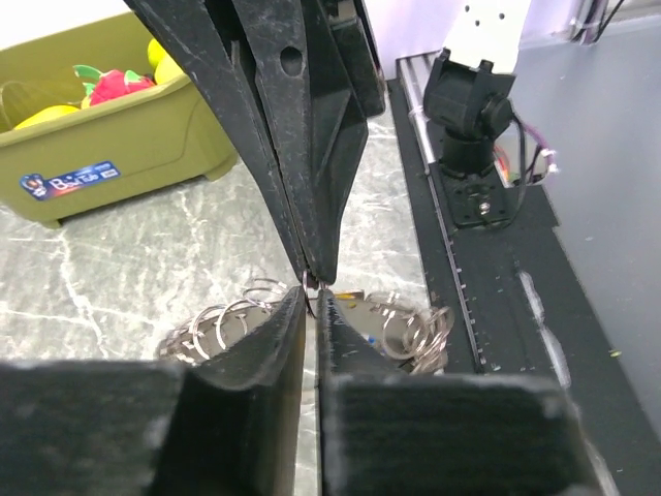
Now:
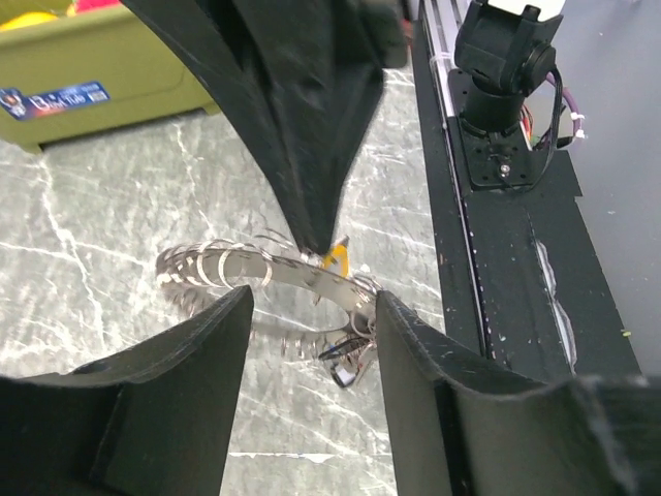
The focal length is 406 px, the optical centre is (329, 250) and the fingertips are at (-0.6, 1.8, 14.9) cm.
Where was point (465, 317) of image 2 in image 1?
[460, 350]
